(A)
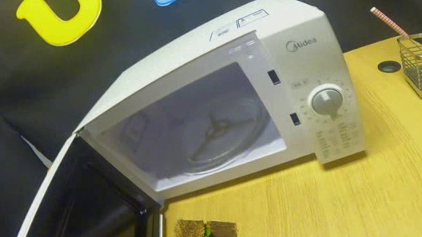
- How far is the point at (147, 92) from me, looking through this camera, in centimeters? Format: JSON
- {"value_cm": 32.5}
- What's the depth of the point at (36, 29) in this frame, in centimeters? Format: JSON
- {"value_cm": 69.5}
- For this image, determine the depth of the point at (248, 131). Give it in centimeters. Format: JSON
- {"value_cm": 44.9}
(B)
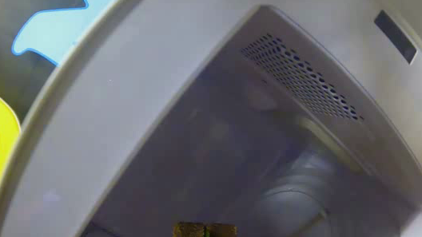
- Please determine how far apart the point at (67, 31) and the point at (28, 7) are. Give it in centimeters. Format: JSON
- {"value_cm": 16.6}
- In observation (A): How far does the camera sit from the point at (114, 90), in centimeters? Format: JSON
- {"value_cm": 44.1}
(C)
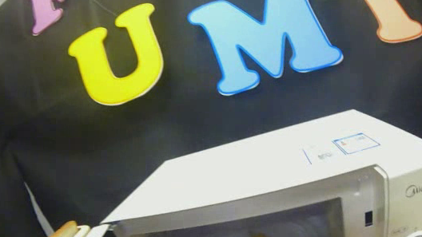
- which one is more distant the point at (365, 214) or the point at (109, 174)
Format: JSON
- {"value": "point at (109, 174)"}
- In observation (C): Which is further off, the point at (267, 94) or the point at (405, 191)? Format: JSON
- {"value": "point at (267, 94)"}
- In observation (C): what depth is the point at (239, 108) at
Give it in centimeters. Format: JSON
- {"value_cm": 66.9}
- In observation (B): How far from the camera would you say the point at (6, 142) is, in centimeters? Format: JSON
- {"value_cm": 45.3}
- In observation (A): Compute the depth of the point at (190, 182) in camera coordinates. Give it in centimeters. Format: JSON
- {"value_cm": 43.3}
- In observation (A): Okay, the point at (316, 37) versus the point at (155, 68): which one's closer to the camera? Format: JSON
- {"value": "point at (316, 37)"}
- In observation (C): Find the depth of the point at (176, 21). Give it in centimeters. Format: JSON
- {"value_cm": 68.2}
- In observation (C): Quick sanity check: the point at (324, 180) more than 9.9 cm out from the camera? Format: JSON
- {"value": true}
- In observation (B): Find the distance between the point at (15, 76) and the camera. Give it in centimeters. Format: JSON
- {"value_cm": 45.4}
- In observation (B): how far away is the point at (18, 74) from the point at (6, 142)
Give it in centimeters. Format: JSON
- {"value_cm": 17.5}
